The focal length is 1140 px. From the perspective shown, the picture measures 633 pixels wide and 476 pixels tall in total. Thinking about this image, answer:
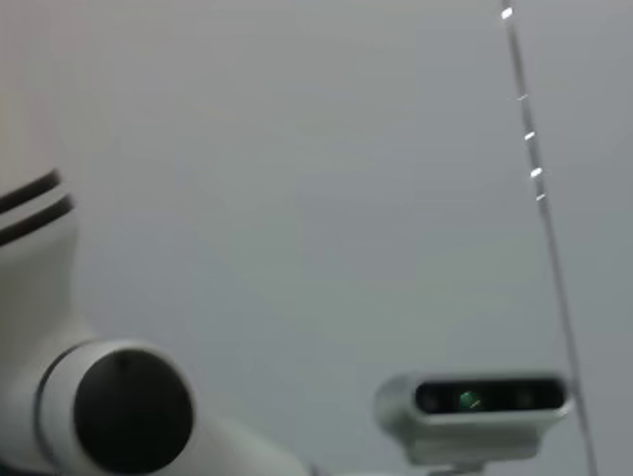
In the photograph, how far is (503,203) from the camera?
33.52 inches

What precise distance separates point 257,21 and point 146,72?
0.092 meters

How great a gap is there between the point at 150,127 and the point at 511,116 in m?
0.270

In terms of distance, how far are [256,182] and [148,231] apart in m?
0.088

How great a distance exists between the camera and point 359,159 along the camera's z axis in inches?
34.04

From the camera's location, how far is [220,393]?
0.862m

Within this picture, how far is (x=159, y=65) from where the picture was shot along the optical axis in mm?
884

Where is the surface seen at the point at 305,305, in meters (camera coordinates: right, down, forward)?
(-0.009, 0.050, 0.860)

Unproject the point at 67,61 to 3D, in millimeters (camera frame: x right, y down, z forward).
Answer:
(-184, -131, 891)

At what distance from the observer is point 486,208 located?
852 millimetres

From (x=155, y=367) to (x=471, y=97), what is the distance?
41.0 cm

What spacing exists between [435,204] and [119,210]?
0.236m

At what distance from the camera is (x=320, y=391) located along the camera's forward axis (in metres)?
0.854

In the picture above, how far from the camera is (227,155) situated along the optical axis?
2.868ft

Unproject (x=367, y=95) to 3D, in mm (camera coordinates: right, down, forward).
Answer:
(39, -107, 868)

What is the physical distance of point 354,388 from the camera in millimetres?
852

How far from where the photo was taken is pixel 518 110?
856 mm

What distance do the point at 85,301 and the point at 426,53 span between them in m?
0.315
